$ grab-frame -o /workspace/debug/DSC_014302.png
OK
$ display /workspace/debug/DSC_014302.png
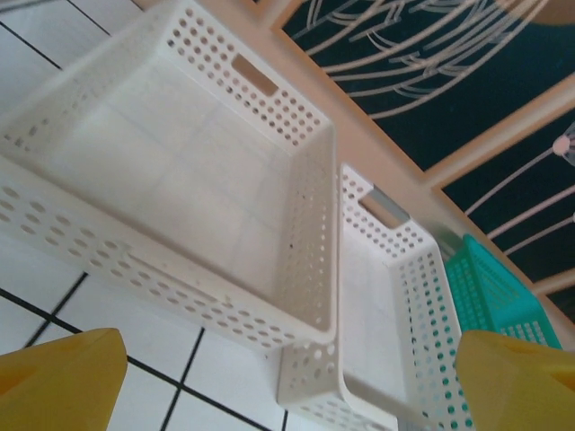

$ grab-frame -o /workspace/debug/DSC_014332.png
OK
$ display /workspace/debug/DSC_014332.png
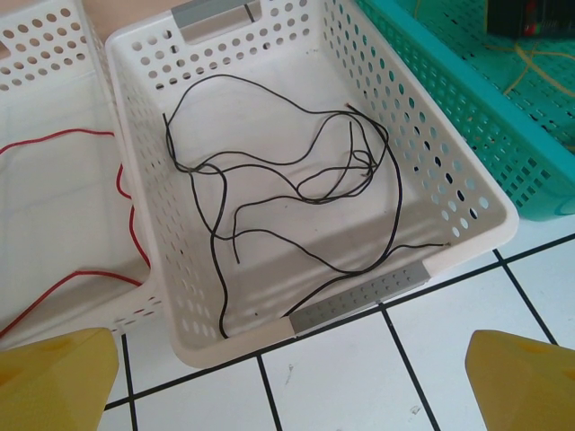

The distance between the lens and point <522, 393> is 0.07 m.
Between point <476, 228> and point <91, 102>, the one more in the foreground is point <476, 228>.
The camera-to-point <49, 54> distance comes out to 0.38 m.
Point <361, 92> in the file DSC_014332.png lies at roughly 0.34 m from the camera.
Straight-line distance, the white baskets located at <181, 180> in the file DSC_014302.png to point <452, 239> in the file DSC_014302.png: 0.51 m.
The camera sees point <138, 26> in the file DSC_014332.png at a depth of 0.31 m.
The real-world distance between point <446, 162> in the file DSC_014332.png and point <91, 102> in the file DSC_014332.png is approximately 0.37 m.
